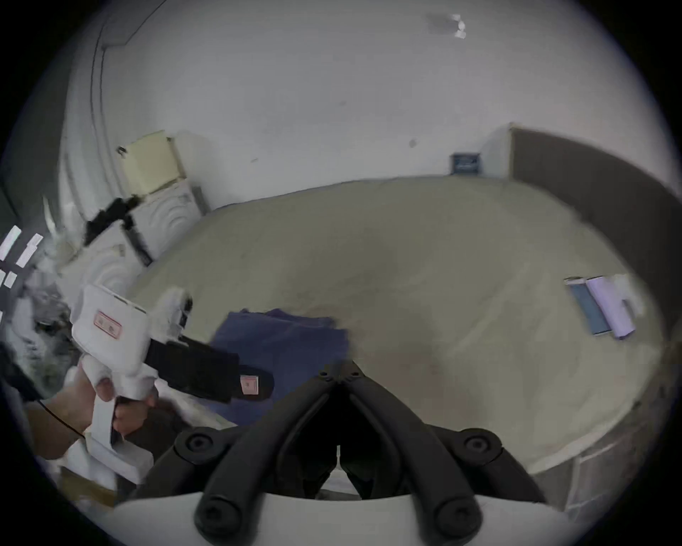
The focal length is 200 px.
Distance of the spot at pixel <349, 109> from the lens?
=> I'd say 854 mm.
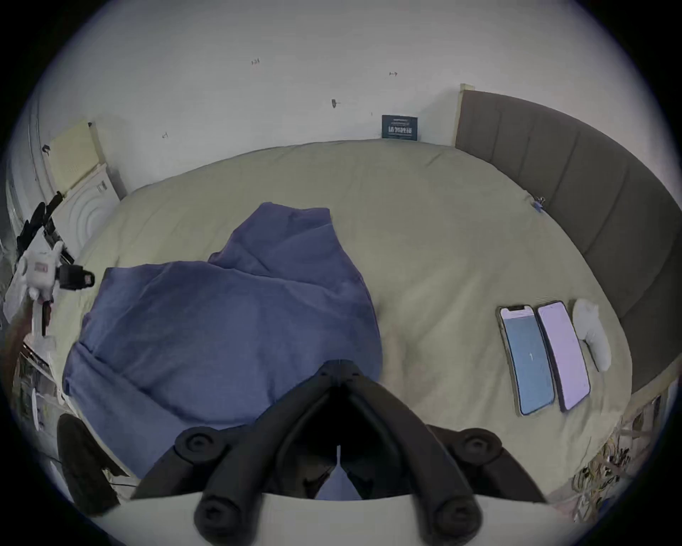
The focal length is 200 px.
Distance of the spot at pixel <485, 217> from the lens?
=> I'd say 313 mm.
